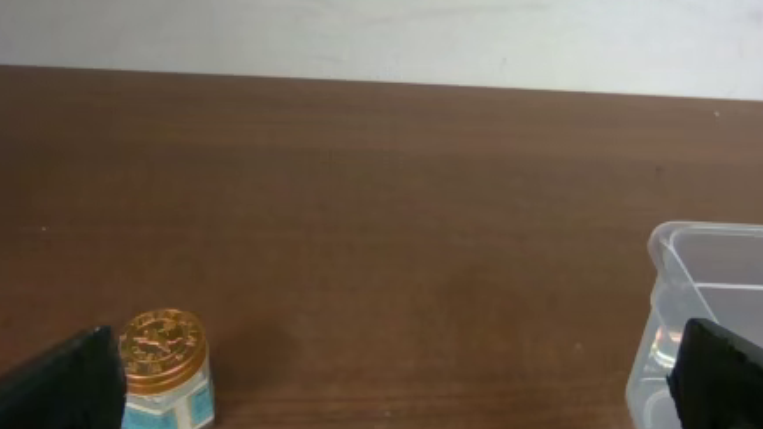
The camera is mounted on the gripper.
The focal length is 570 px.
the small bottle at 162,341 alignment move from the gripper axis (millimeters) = 101 to the left and 105 down
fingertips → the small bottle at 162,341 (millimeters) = 182
